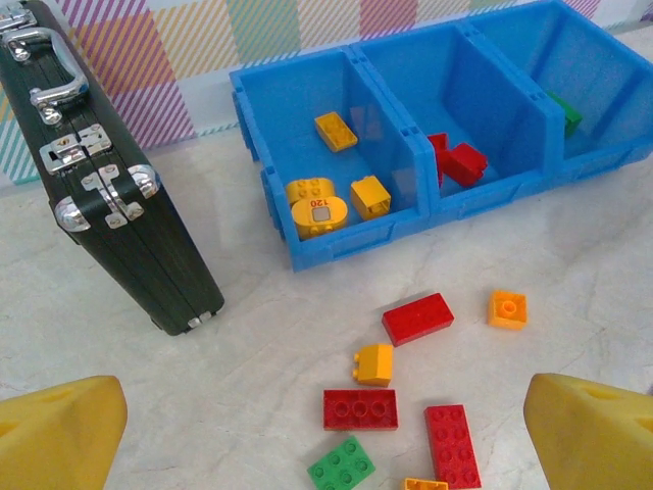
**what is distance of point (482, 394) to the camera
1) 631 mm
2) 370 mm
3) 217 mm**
2) 370 mm

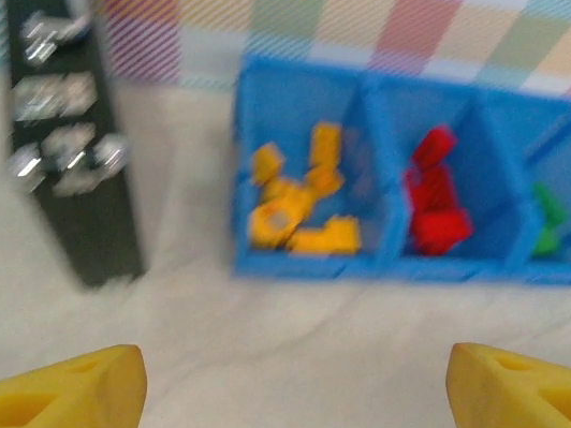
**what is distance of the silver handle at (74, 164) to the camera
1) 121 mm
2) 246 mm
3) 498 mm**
2) 246 mm

